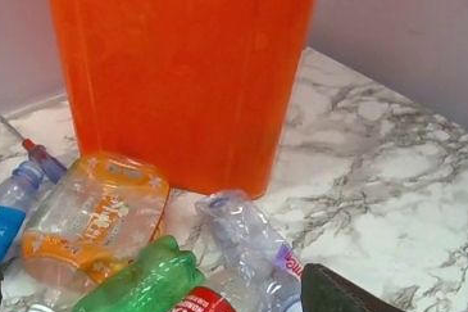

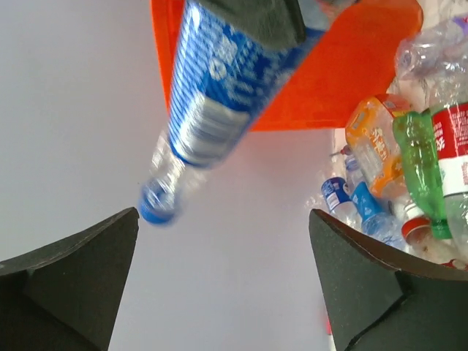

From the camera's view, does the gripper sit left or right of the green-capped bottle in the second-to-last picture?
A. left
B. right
B
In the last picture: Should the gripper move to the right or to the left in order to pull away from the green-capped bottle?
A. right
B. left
B
